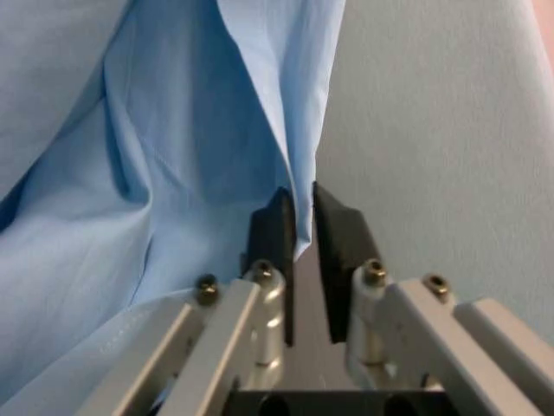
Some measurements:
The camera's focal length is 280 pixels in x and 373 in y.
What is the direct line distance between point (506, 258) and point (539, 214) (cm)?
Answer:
About 6.1 cm
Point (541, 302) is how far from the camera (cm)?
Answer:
About 39.8 cm
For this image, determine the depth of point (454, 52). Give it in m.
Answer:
About 0.405 m
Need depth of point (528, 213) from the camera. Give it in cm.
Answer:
About 39.3 cm
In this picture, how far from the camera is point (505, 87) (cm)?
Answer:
About 38.8 cm
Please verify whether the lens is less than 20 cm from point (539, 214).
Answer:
No
